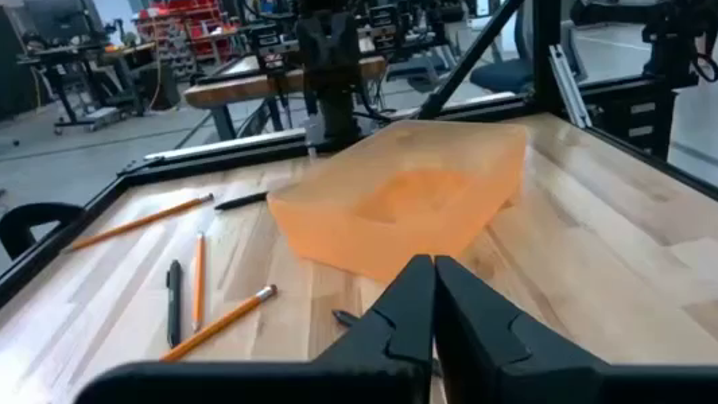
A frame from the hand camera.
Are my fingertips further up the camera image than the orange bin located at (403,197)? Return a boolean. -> false
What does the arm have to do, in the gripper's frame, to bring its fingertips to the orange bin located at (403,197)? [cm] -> left by 0.6 centimetres, then down by 12.4 centimetres, then forward by 41.3 centimetres
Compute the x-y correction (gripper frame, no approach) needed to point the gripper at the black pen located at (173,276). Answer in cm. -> left by 24.1 centimetres, then down by 16.7 centimetres
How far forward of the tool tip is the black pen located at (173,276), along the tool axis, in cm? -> 29.2 centimetres
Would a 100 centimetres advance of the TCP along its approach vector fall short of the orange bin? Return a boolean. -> false
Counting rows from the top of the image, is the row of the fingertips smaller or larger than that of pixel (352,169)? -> larger
